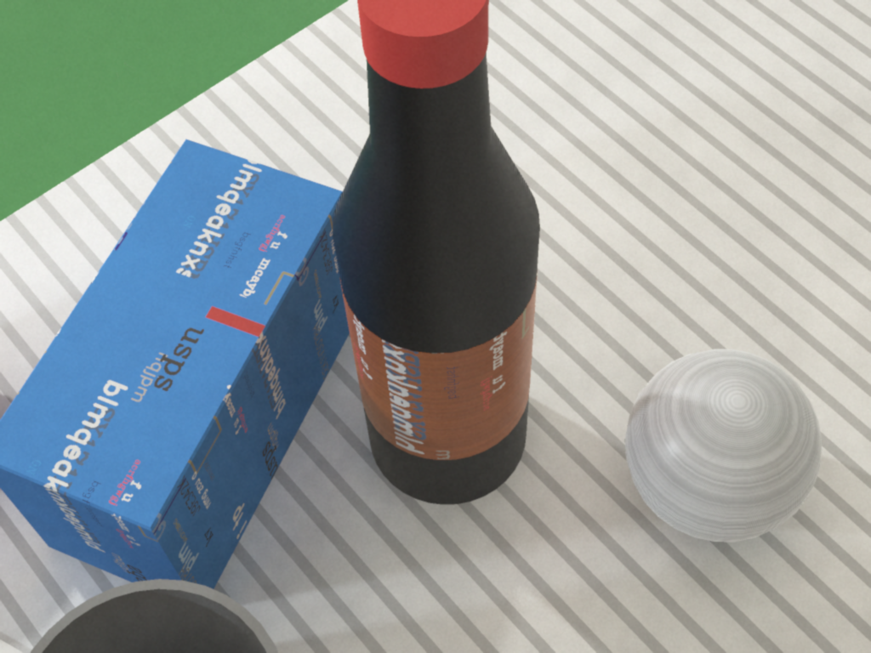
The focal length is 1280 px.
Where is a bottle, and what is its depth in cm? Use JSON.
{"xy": [437, 258], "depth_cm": 34.1}
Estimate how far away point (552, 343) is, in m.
0.51
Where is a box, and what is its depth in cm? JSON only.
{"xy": [181, 372], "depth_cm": 41.3}
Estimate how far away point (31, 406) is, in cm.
40.8
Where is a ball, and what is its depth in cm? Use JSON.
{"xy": [723, 445], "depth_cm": 41.2}
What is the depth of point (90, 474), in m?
0.40
